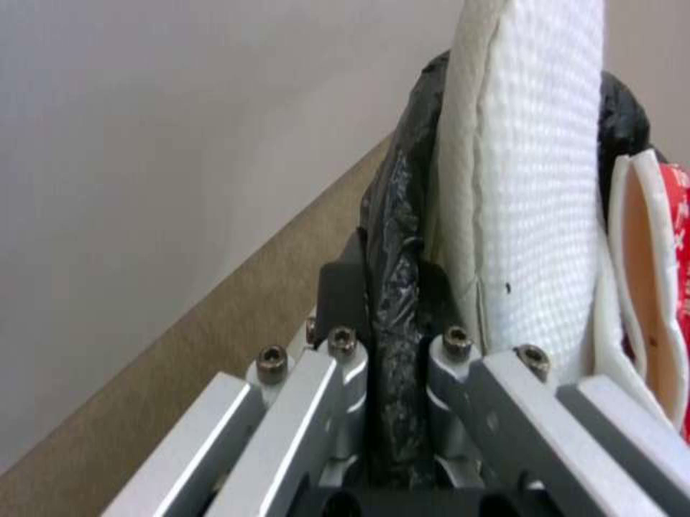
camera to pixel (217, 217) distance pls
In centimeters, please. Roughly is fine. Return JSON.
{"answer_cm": 44}
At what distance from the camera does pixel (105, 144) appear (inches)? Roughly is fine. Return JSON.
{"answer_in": 11}
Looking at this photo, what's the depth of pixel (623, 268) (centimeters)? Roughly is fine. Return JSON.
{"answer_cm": 13}
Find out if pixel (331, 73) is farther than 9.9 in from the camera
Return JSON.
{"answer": true}
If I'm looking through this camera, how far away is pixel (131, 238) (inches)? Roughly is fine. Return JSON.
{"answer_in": 13}
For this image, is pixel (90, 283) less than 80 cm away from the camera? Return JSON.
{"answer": true}
